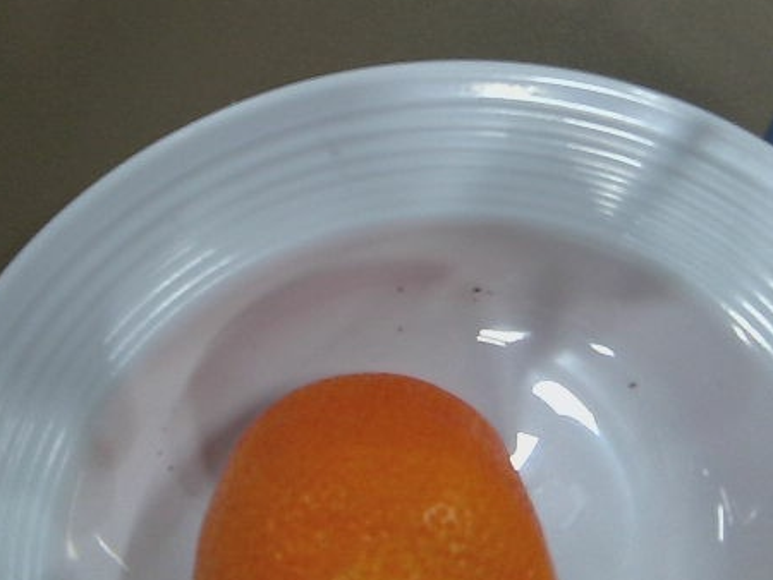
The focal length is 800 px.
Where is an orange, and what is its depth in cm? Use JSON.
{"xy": [371, 491], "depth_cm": 13.5}
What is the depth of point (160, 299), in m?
0.152
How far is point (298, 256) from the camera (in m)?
0.154
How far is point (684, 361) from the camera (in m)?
0.165
